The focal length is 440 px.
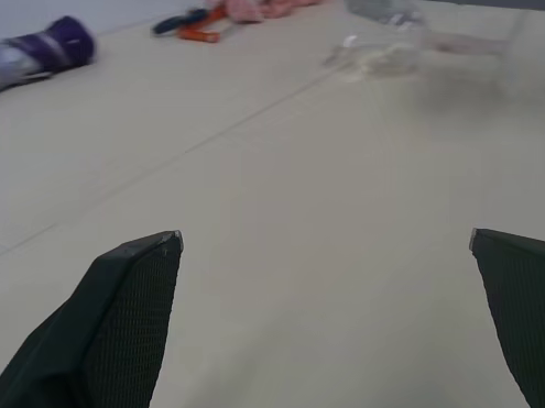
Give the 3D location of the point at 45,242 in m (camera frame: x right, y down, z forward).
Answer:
(-0.135, 0.023, 0.263)

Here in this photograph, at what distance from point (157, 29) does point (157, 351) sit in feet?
2.050

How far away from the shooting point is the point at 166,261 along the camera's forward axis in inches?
3.73

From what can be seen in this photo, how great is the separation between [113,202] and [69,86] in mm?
268

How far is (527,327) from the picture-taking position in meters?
0.077

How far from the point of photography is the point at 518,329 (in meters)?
0.081

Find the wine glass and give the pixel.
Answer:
(424, 46)

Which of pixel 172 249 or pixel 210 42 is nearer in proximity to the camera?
pixel 172 249

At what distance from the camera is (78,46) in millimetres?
523

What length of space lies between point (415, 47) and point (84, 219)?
0.380 m

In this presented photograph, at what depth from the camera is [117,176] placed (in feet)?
1.043

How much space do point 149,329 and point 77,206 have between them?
0.779ft

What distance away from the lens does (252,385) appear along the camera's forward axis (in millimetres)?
173

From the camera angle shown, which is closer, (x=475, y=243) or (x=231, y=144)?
(x=475, y=243)

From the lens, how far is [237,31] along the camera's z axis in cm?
61.7

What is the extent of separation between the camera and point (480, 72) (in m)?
0.414

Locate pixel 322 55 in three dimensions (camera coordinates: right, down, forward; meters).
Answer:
(0.056, -0.169, 0.492)

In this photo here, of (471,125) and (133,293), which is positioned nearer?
(133,293)
